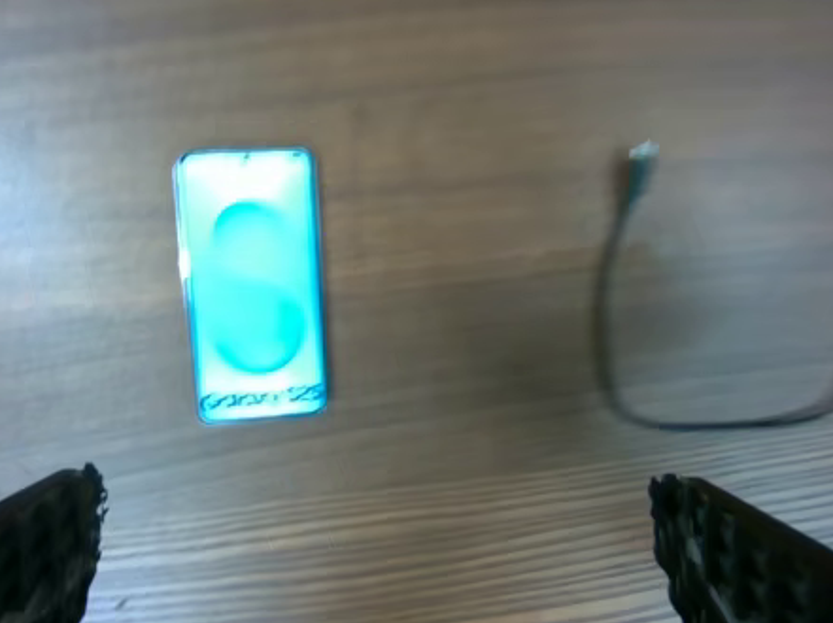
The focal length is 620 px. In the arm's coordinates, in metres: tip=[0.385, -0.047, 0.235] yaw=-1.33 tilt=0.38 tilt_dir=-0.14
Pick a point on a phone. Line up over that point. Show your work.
Phone: at (246, 197)
Going straight down, the gripper lands at: (321, 301)
Error right in the picture ≈ -0.039 m
Error up in the picture ≈ 0.056 m
Picture right, in the arm's axes = (cos(yaw), sin(yaw)) = (cos(-1.33), sin(-1.33)) = (0.238, -0.971)
Picture up, in the arm's axes = (-sin(yaw), cos(yaw)) = (0.971, 0.238)
Move = error right · picture right + error up · picture up = -0.039 · (0.238, -0.971) + 0.056 · (0.971, 0.238) = (0.045, 0.051) m
Target = tip + move = (0.385, -0.047) + (0.045, 0.051) = (0.430, 0.004) m
Length of the move = √(0.045² + 0.051²) = 0.068 m
Lined up to begin with (within 0.02 m)? 0.068 ≥ 0.02, so no
